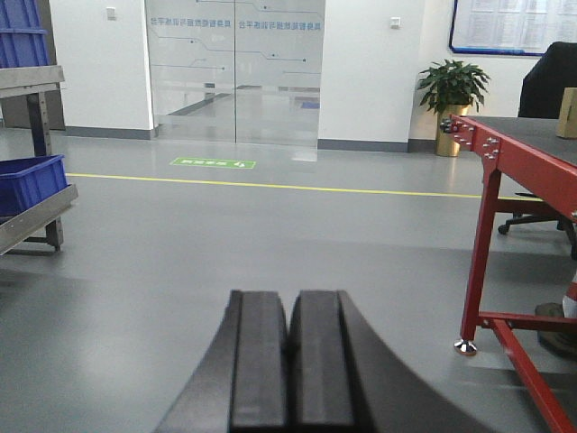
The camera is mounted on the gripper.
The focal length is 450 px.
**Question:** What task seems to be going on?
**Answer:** No clear task; the gripper is idle or moving

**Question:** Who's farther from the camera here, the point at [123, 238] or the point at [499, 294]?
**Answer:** The point at [123, 238].

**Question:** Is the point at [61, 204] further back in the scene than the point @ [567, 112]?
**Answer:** Yes.

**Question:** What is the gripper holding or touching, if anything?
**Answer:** Nothing

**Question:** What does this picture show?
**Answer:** A dark gripper points across a wide, glossy grey floor in an indoor workspace, with a red-framed table on the right, blue bins on a rack at the left, and a potted plant near the back wall.

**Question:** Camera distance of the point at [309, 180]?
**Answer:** Approximately 11.8 ft.

